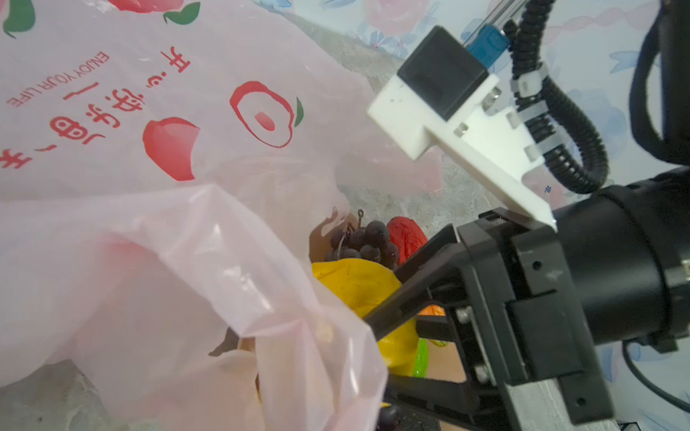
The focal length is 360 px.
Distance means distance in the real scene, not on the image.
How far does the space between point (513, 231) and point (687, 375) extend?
0.644 m

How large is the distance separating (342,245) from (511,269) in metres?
0.179

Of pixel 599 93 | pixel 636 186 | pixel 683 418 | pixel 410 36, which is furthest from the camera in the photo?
pixel 410 36

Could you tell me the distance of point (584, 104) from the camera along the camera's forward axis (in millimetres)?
665

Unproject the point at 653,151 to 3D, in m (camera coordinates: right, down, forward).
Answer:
(0.122, -0.024, 0.146)

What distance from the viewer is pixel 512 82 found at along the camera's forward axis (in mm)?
161

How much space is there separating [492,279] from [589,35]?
73.1cm

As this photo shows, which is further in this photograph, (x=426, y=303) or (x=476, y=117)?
(x=476, y=117)

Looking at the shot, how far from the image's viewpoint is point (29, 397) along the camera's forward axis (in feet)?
0.699

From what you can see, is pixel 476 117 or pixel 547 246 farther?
pixel 476 117

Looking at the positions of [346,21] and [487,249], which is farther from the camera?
[346,21]

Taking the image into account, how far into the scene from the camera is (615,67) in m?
0.629

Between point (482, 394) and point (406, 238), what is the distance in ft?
0.700

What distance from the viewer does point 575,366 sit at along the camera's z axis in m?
0.118

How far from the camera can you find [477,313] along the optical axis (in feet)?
0.409

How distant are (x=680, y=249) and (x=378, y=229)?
0.195 m

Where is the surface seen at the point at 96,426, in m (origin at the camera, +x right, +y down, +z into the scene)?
(-0.161, 0.128, 0.224)

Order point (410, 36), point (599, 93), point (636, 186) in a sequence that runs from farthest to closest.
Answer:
point (410, 36)
point (599, 93)
point (636, 186)

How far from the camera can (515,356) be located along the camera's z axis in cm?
12.2

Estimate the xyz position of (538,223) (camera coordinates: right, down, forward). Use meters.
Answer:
(0.071, 0.003, 0.134)

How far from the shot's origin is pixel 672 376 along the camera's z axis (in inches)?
21.96

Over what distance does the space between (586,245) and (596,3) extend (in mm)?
714

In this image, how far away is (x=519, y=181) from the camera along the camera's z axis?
0.162 metres
